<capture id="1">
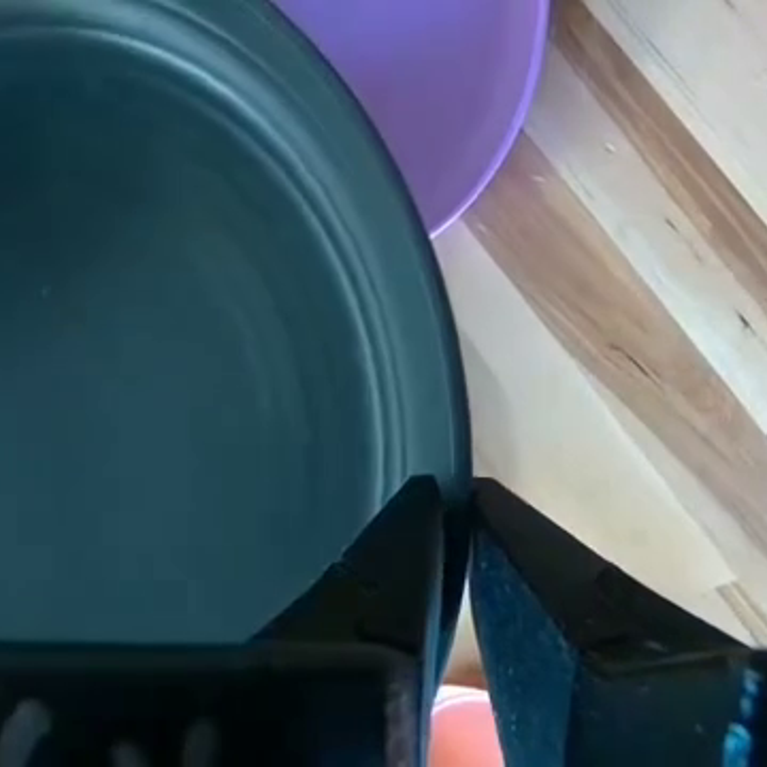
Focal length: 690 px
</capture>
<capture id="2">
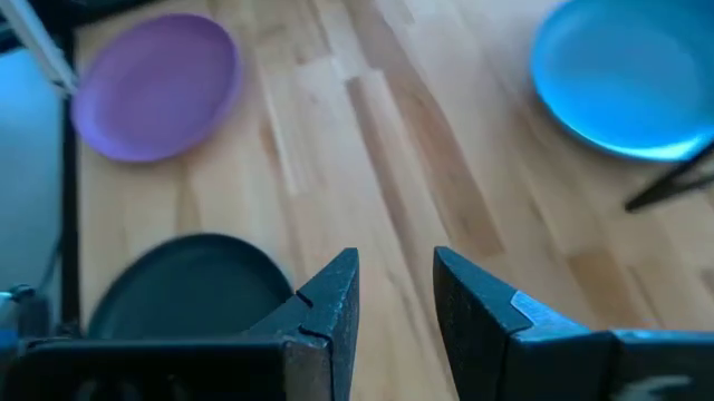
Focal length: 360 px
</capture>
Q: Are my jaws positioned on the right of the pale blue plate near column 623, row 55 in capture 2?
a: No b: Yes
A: a
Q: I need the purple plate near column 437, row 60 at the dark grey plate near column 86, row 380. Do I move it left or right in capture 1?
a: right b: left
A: b
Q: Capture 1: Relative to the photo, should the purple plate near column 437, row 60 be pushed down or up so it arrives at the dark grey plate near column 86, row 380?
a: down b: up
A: a
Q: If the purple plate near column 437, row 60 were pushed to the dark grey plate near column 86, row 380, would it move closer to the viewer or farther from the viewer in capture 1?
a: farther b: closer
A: b
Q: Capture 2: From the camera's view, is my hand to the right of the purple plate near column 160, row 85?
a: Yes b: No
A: a
